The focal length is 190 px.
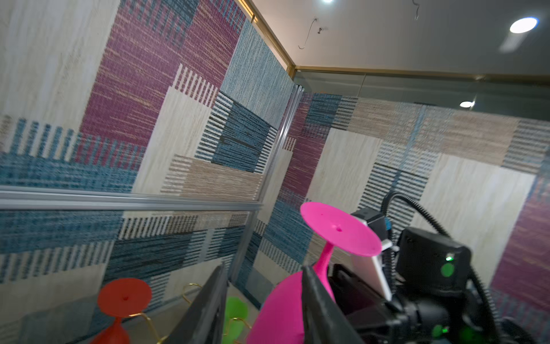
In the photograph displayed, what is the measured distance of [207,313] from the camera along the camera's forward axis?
0.213ft

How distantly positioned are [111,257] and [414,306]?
665mm

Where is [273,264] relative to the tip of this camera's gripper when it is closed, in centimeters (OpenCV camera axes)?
(4.6, 37.1, 78.9)

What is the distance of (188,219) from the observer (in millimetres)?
686

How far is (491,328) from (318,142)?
68.2 centimetres

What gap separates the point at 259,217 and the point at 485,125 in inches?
33.54

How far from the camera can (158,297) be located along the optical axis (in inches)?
26.87

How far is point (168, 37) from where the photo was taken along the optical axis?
44.6cm

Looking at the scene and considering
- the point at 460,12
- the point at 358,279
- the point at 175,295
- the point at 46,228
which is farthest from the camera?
the point at 460,12

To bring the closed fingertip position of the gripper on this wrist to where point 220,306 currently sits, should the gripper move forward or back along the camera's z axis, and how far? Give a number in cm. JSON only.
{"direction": "back", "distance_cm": 2.5}

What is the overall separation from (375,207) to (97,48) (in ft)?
2.82

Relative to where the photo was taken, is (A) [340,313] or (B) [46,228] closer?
(A) [340,313]

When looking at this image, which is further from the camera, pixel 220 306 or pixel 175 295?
pixel 175 295

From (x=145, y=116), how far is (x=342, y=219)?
485mm

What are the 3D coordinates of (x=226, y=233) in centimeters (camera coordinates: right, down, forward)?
(-17.0, 28.1, 86.7)

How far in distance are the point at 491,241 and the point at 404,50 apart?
2105mm

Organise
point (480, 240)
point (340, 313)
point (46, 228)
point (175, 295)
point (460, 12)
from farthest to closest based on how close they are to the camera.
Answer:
point (460, 12)
point (175, 295)
point (480, 240)
point (46, 228)
point (340, 313)

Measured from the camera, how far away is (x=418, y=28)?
1.67 metres

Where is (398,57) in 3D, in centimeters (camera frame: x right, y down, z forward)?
(145.8, -110.0, 208.2)

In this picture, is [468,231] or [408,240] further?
[468,231]

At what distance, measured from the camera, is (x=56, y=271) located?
43.8 cm

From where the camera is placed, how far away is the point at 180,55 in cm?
47.8

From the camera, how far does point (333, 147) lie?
0.80 metres

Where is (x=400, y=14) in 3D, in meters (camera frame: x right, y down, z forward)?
(1.149, -1.194, 1.618)

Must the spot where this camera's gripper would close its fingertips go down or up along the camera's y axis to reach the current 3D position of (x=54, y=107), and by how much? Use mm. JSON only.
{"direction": "up", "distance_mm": 150}

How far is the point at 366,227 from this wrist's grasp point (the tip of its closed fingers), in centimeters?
14.5

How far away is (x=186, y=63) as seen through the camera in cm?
49.5
